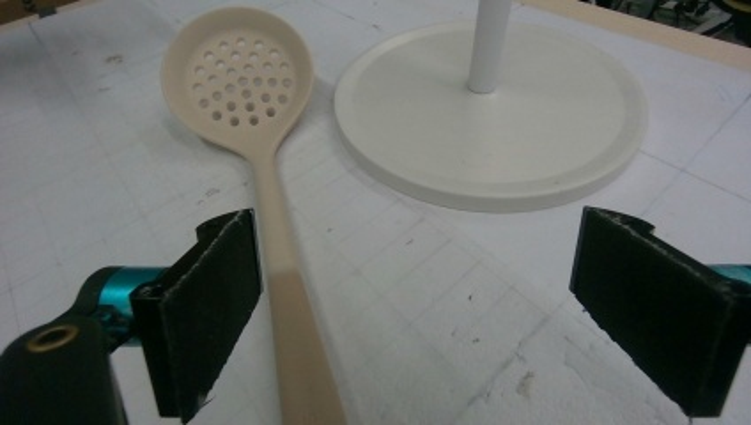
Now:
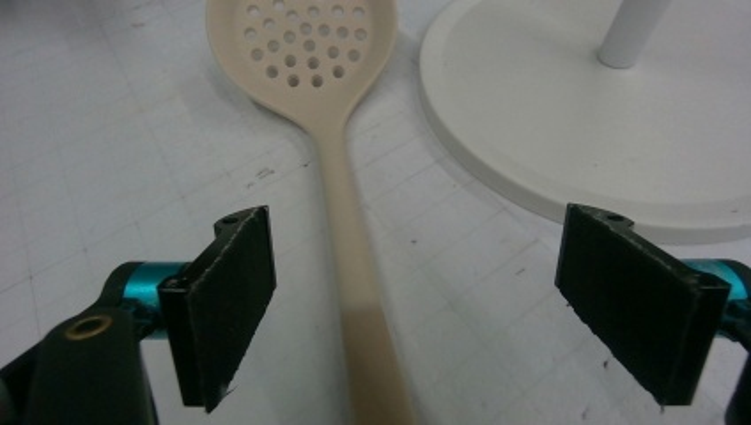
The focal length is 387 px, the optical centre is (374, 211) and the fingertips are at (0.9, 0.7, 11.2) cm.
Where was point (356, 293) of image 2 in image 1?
[282, 270]
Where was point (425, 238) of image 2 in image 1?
[338, 226]
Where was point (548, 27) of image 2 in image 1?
[431, 68]
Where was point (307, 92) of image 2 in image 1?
[245, 129]
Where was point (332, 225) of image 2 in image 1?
[265, 224]
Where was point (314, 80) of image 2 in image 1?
[251, 120]
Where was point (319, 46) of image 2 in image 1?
[254, 94]
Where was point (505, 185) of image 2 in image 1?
[398, 181]
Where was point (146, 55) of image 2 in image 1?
[111, 112]
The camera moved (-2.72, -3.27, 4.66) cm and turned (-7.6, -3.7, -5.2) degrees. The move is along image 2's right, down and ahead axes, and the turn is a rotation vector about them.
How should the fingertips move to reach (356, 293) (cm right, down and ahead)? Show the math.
Same point in image 1: (282, 270)
Lens distortion: small
With the camera's turn undone = (282, 270) rotated by (7.6, 3.7, 5.2) degrees = (306, 211)
Shift in y = 211 - 293 = -82 px
Pixels from centre = 211 - 211 = 0 px
Depth = (focal length × move down - pixels from centre × move ahead) / shift = (387 × (-3.27) - 0 × 4.66) / (-82) = (-1265.49 - 0) / (-82) = -1265.49 / (-82) = 15.4 cm
Right of the camera = (x - centre x) × depth / focal length = (356 - 374) × 15.4 / 387 = -0.7 cm
Down from the camera = (y - centre y) × depth / focal length = (293 - 211) × 15.4 / 387 = 3.3 cm
Offset = (right, down, depth) - fingertips = (-0.7, 3.3, 15.4) - (0.9, 0.7, 11.2) = (-1.6, 2.6, 4.2) cm
Between the fingers? no
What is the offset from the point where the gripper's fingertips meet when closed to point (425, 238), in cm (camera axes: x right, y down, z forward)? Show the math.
Same point in image 1: (338, 226)
Lens distortion: small
With the camera's turn undone = (338, 226) rotated by (7.6, 3.7, 5.2) degrees = (364, 172)
Shift in y = 172 - 238 = -66 px
Pixels from centre = 172 - 211 = -39 px
Depth = (focal length × move down - pixels from centre × move ahead) / shift = (387 × (-3.27) - (-39) × 4.66) / (-66) = (-1265.49 - (-181.74)) / (-66) = -1083.75 / (-66) = 16.4 cm
Right of the camera = (x - centre x) × depth / focal length = (425 - 374) × 16.4 / 387 = 2.2 cm
Down from the camera = (y - centre y) × depth / focal length = (238 - 211) × 16.4 / 387 = 1.1 cm
Offset = (right, down, depth) - fingertips = (2.2, 1.1, 16.4) - (0.9, 0.7, 11.2) = (1.3, 0.4, 5.2) cm
Between the fingers? no
